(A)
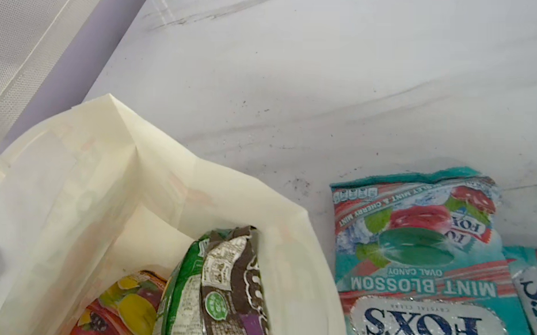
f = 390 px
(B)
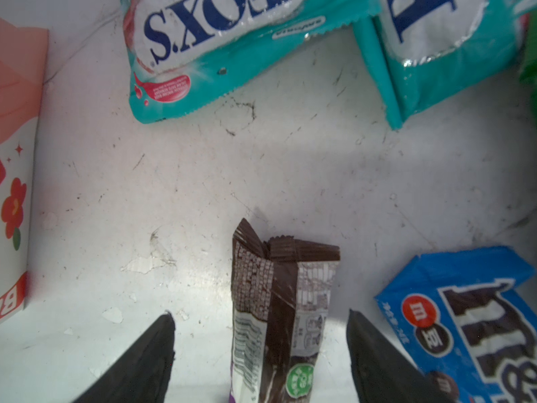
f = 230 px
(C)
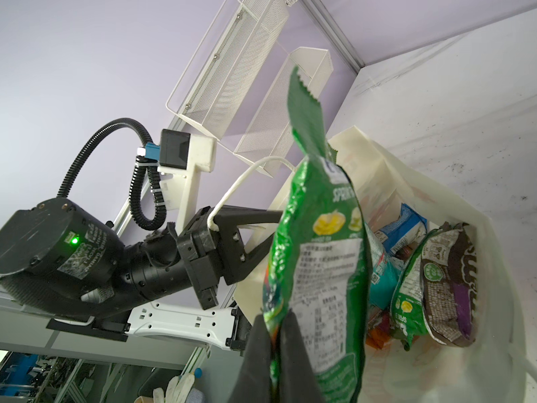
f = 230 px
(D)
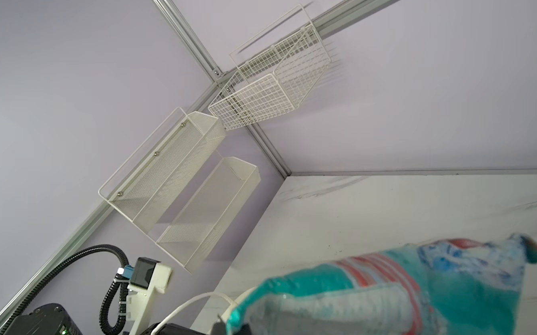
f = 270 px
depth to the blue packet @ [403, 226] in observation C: 25 centimetres
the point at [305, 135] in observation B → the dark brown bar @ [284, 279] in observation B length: 7 centimetres
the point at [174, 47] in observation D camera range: 78 centimetres
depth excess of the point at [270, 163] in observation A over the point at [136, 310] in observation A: 13 centimetres
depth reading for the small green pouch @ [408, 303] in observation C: 20 centimetres
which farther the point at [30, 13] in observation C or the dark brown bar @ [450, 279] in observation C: The point at [30, 13] in observation C
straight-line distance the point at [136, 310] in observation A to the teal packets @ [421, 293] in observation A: 24 centimetres
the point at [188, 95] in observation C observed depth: 58 centimetres
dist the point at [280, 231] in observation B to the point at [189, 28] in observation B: 11 centimetres
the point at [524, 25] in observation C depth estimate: 39 centimetres
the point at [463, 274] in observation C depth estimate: 18 centimetres
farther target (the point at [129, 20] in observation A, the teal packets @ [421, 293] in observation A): The point at [129, 20] in observation A
